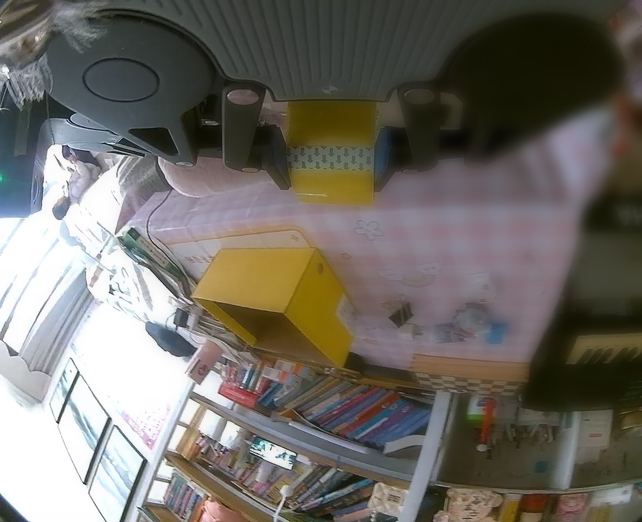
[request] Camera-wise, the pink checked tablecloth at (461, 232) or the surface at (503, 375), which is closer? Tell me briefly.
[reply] Closer: the pink checked tablecloth at (461, 232)
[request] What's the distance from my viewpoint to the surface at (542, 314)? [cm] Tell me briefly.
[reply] Roughly 38.5cm from the viewpoint.
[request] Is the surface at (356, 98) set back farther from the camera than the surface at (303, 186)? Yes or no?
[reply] no
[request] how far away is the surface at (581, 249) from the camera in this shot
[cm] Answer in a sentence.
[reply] The camera is 80.5cm from the surface at (581, 249).
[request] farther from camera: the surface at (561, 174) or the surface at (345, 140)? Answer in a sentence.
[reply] That would be the surface at (561, 174).
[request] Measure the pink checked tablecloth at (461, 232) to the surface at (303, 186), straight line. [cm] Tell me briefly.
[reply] Around 25.8cm, point to point.
